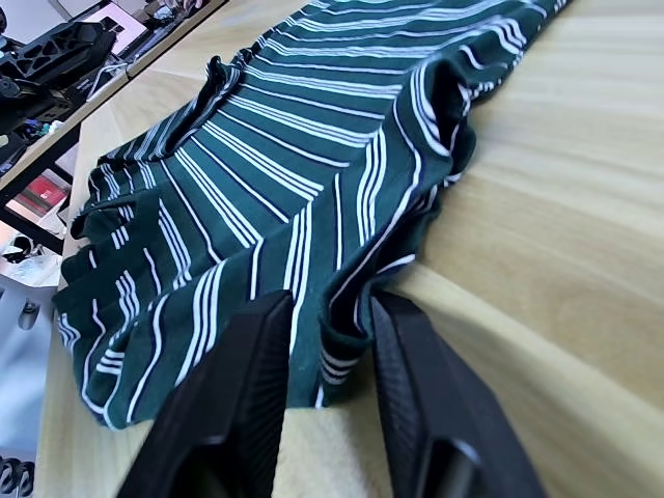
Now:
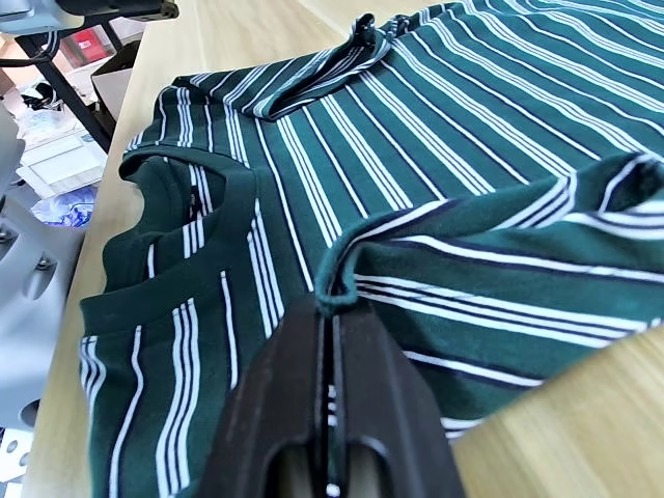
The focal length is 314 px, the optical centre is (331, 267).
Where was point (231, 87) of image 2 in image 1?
[138, 147]
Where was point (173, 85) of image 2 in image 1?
[98, 165]
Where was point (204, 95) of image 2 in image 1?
[122, 163]
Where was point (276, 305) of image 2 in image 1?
[181, 249]
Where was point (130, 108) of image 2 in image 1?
[76, 200]
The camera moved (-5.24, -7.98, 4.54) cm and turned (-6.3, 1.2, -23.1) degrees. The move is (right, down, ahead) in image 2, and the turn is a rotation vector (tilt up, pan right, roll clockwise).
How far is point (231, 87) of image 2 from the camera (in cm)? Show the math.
In image 1: (138, 147)
Lens distortion: small
With the camera's turn undone = (138, 147) rotated by (6.3, -1.2, 23.1) degrees = (191, 30)
Disparity in y = 30 - 87 = -57 px
Pixels from centre = 30 - 267 = -237 px
Depth = (focal length * move down - pixels from centre * move ahead) / disparity = (314 * (-7.98) - (-237) * 4.54) / (-57) = (-2505.72 - (-1075.98)) / (-57) = -1429.74 / (-57) = 25.1 cm
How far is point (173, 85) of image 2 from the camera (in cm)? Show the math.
In image 1: (98, 165)
Lens distortion: small
With the camera's turn undone = (98, 165) rotated by (6.3, -1.2, 23.1) degrees = (144, 31)
Disparity in y = 31 - 85 = -54 px
Pixels from centre = 31 - 267 = -236 px
Depth = (focal length * move down - pixels from centre * move ahead) / disparity = (314 * (-7.98) - (-236) * 4.54) / (-54) = (-2505.72 - (-1071.44)) / (-54) = -1434.28 / (-54) = 26.6 cm
